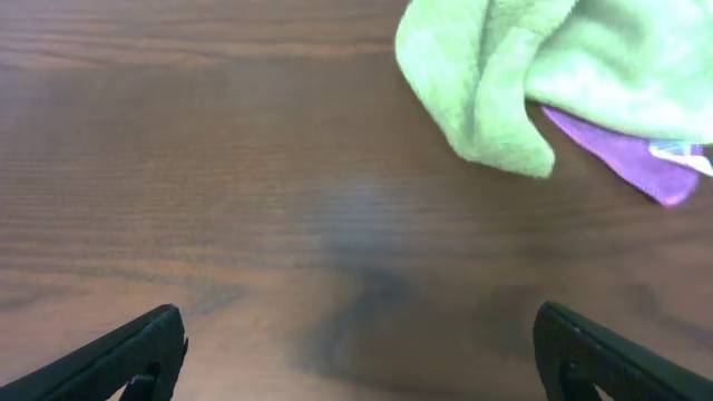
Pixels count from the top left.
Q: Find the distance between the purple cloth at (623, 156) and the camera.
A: 9 inches.
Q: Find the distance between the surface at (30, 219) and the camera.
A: 9 inches.
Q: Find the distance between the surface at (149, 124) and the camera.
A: 10 inches.
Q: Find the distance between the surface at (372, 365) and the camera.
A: 7 inches.
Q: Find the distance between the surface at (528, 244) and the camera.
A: 8 inches.
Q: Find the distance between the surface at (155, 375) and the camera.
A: 3 inches.
